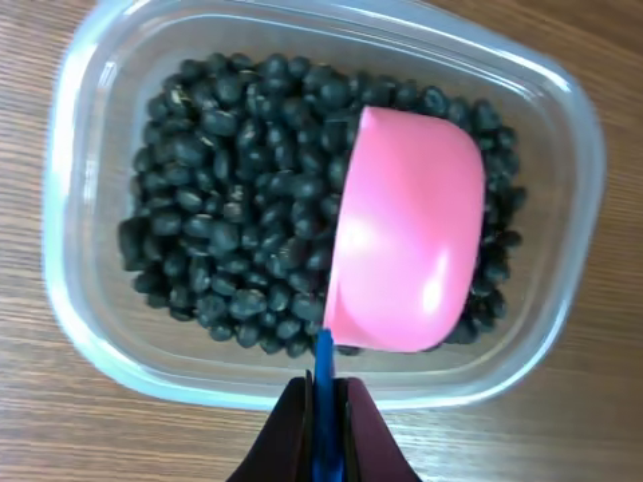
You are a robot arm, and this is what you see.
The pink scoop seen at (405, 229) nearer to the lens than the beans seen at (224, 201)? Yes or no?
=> yes
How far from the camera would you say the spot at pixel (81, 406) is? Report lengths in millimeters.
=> 191
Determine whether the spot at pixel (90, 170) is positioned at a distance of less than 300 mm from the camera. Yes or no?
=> yes
